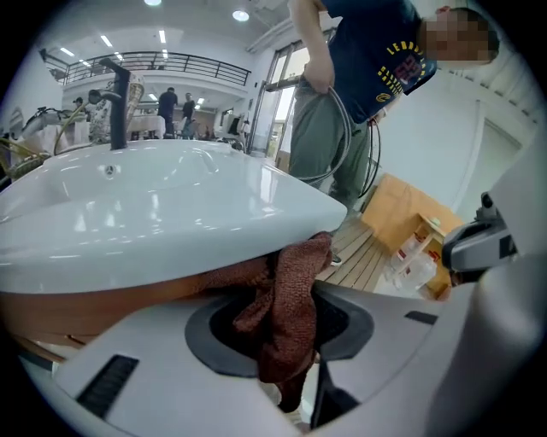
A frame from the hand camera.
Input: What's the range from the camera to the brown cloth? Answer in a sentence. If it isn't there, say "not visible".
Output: The z-distance from the camera to the brown cloth is 7.6 centimeters.
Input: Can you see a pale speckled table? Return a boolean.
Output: false
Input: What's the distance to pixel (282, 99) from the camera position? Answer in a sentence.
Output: Pixel (282, 99) lies at roughly 310.4 centimeters from the camera.
